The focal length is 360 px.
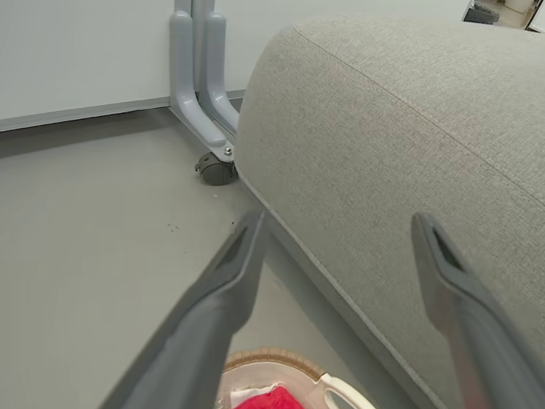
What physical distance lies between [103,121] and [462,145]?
2.275 ft

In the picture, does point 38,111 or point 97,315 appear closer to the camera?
point 97,315

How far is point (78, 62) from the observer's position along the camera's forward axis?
0.597m

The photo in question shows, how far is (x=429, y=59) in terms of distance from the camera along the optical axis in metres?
0.350

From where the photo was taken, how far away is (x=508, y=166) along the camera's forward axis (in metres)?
0.258

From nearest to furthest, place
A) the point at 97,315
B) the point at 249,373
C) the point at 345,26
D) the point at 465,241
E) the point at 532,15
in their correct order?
the point at 465,241, the point at 249,373, the point at 345,26, the point at 97,315, the point at 532,15

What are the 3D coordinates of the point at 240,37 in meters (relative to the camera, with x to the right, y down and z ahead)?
(-0.062, -0.332, 0.728)

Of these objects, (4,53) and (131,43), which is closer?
(4,53)

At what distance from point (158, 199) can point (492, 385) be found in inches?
24.21

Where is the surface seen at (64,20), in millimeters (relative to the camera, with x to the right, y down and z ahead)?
(-297, -263, 551)

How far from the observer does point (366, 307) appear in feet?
1.220

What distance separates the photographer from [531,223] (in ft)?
0.780

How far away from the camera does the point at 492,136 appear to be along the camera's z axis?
0.901ft

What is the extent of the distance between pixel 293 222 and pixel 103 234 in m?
0.294

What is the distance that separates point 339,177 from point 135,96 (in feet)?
1.590

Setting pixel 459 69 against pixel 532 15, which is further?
pixel 532 15

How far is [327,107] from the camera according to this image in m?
0.364

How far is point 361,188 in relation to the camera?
0.338m

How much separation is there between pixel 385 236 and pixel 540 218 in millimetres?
128

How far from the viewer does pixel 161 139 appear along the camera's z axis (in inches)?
29.39

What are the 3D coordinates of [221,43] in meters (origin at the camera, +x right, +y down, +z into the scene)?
(-0.094, -0.305, 0.701)

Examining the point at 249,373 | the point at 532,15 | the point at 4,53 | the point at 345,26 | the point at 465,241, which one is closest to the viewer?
the point at 465,241

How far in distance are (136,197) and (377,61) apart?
444 mm
